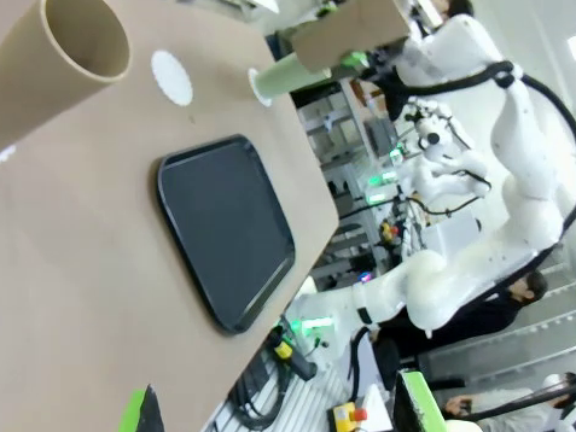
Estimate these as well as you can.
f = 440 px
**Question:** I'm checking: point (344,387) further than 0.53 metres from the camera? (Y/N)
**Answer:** Y

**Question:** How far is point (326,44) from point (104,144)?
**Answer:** 0.346 metres

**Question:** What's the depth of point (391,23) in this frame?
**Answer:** 0.549 metres

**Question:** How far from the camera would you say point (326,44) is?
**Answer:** 0.609 metres

